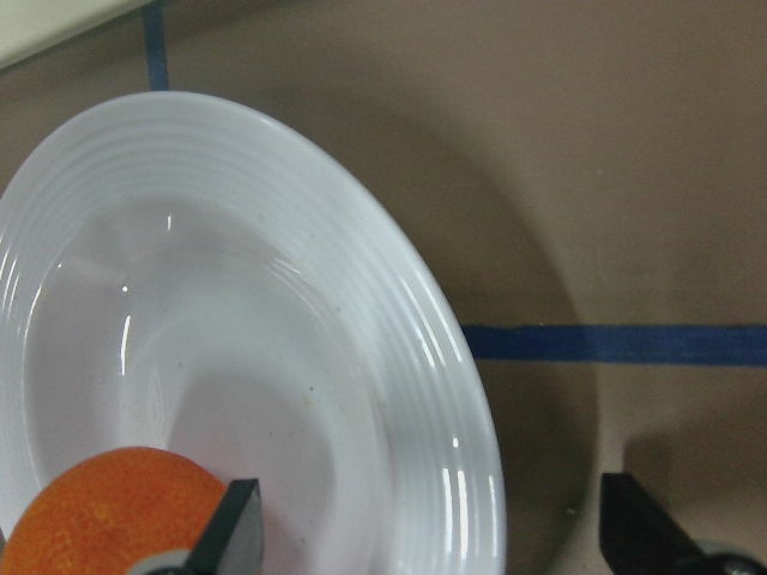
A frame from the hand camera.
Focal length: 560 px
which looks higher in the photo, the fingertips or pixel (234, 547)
The fingertips.
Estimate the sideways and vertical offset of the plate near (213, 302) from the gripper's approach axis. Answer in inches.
Left: 2.8 in, up: 1.9 in.
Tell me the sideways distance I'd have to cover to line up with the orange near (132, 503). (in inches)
Left: 3.4 in.
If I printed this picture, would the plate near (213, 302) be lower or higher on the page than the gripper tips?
Higher.
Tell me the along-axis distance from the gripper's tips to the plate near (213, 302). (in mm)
About 39 mm.
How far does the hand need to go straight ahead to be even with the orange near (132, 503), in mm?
About 5 mm.
